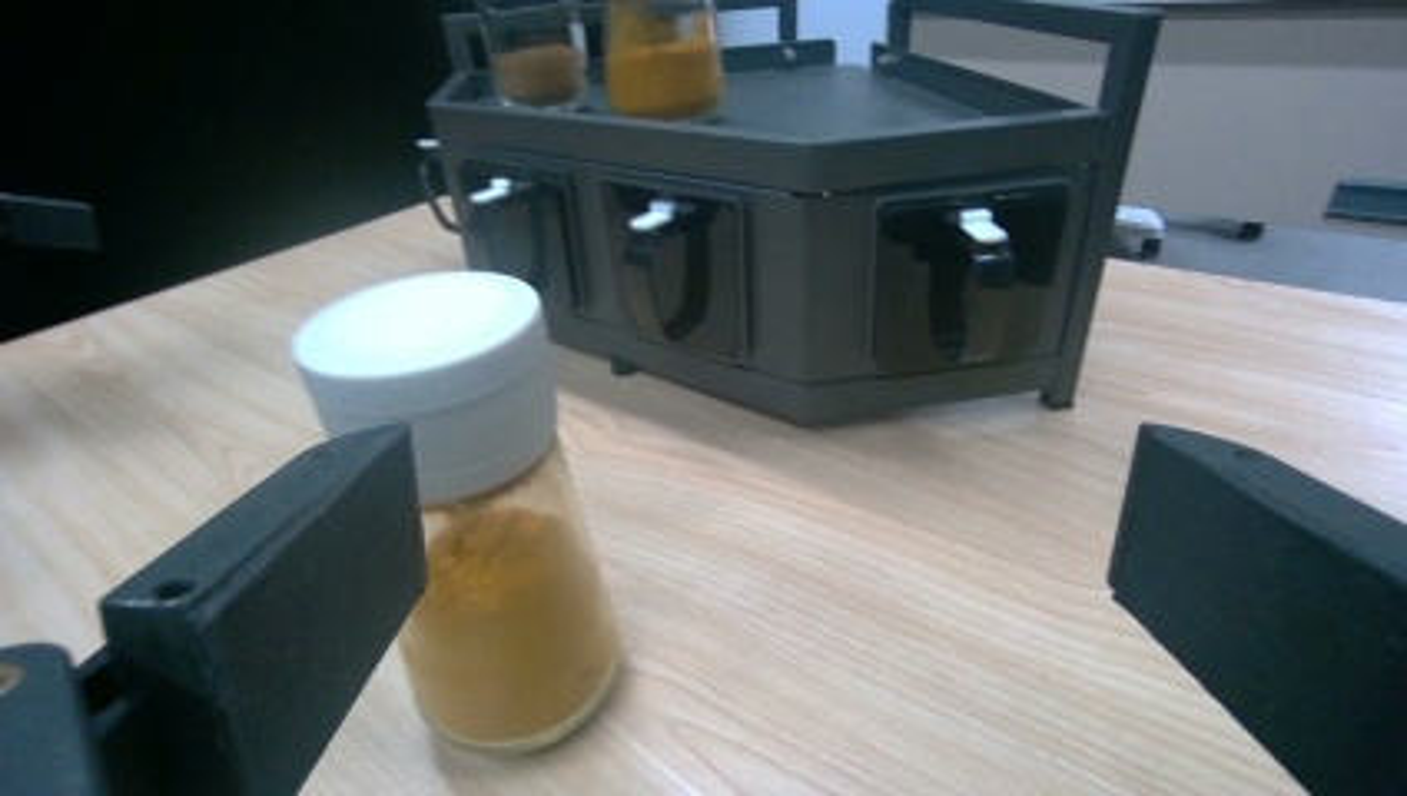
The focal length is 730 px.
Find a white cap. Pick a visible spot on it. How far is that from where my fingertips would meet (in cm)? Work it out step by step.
Where the fingertips would meet: at (759, 440), depth ≈ 11.2 cm
White cap: at (423, 353), depth ≈ 16.0 cm
Forward = object depth - fingertip depth = 16.0 - 11.2 = 4.8 cm
Right of the fingertips ≈ -7.1 cm
Down from the fingertips ≈ -1.6 cm
Total distance = sqrt(forward^2 + right^2 + down^2) = sqrt(4.8^2 + (-7.1)^2 + (-1.6)^2) = 8.7 cm
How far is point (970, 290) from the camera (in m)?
0.300
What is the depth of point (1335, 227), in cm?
124.2
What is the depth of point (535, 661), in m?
0.208
